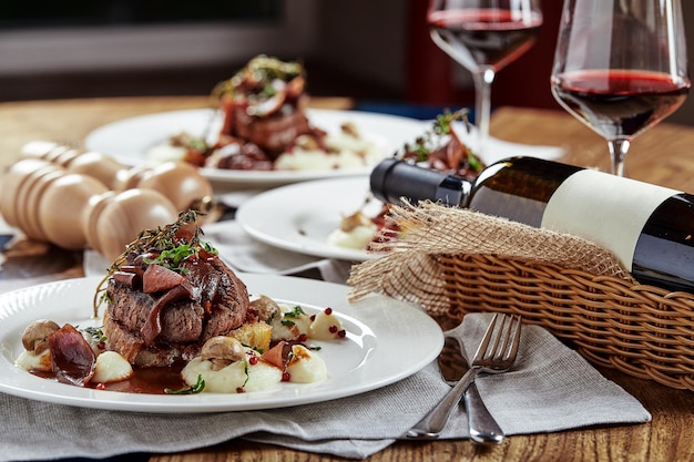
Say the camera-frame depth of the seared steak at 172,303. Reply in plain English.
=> I'd say 98.6cm.
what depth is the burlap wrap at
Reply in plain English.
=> About 103.7cm.
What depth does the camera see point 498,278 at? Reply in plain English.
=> That's 105.1cm.
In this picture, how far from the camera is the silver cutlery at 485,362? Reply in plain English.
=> The silver cutlery at 485,362 sits about 99.4cm away.
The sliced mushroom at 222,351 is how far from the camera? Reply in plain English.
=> Somewhere near 94.6cm.
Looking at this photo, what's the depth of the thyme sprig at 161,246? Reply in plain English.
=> The camera is 101.8cm from the thyme sprig at 161,246.
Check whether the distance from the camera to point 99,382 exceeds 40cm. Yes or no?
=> yes
